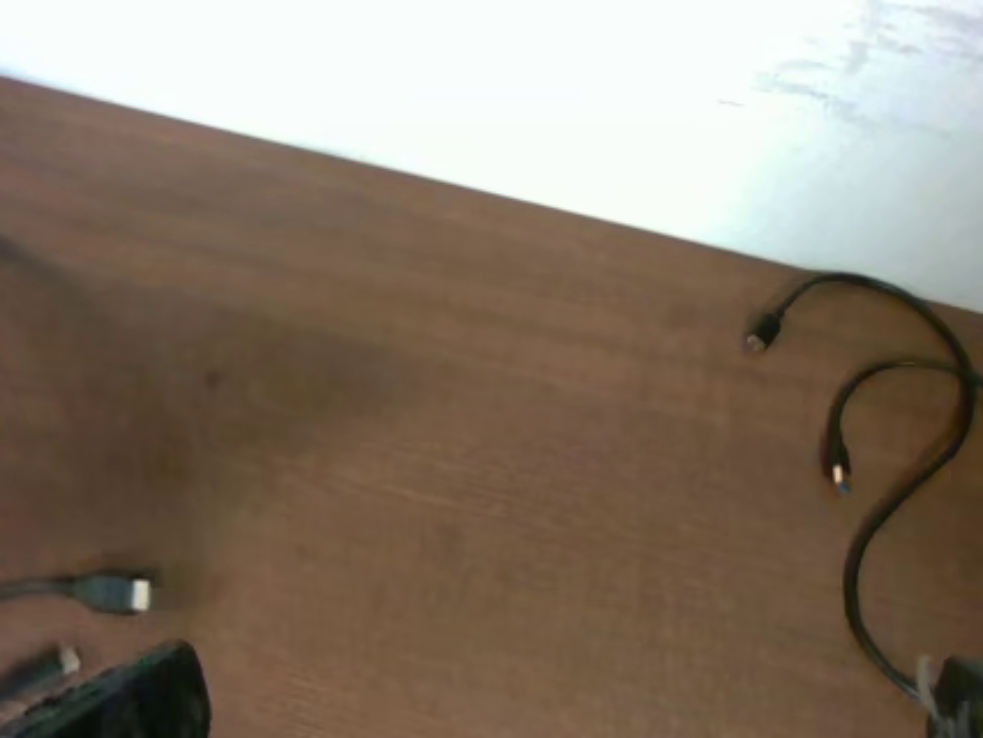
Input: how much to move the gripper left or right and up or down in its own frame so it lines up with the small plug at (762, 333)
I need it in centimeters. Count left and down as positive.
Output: (-12.3, 8.8)
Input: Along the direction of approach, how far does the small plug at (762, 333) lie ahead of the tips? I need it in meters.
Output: 0.409
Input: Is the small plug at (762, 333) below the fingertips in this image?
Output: no
